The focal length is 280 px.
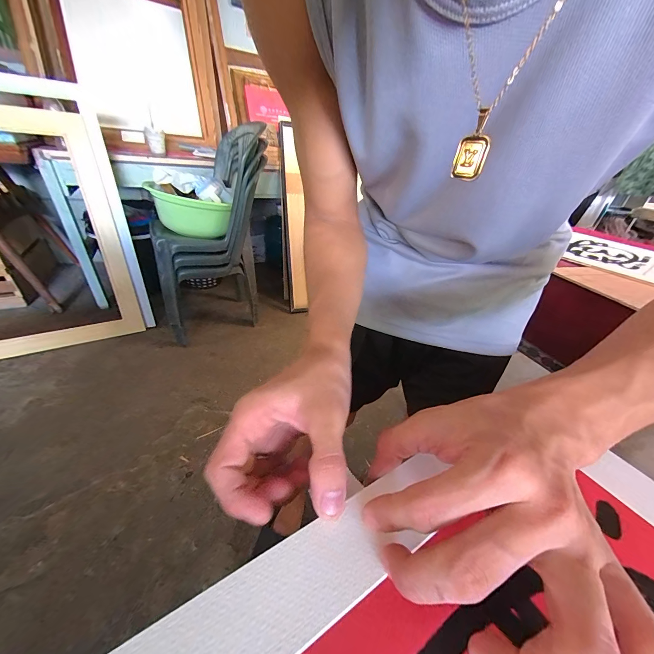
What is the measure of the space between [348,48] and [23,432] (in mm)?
1492

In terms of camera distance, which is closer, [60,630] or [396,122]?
[396,122]

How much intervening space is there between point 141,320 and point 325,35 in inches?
64.94

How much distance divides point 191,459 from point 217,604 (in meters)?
0.967

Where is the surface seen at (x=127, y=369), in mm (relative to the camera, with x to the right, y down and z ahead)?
(-910, 194, 1266)

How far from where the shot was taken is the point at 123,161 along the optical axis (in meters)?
1.299

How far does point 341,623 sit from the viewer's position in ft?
0.397

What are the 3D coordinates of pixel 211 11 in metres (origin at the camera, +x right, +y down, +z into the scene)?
(-0.604, -1.658, 1.456)

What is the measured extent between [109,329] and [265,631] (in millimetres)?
1753

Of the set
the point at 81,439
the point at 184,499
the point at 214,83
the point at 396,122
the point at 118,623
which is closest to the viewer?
the point at 396,122

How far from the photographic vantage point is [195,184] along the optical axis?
1.098 meters

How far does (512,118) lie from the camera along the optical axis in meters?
0.171

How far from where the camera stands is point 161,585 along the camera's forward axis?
65.5 cm

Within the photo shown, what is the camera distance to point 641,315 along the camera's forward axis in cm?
21.5

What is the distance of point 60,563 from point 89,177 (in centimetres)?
129.7

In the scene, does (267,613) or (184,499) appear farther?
(184,499)

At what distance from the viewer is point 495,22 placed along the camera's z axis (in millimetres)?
136

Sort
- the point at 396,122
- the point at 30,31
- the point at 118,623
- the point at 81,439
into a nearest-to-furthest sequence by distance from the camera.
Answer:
the point at 396,122, the point at 118,623, the point at 81,439, the point at 30,31

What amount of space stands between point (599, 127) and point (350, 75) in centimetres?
15.4

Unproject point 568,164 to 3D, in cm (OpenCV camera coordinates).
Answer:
(15.2, -10.3, 17.5)

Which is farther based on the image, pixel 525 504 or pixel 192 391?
pixel 192 391

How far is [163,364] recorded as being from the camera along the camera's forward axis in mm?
1298

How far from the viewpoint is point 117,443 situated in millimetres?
970
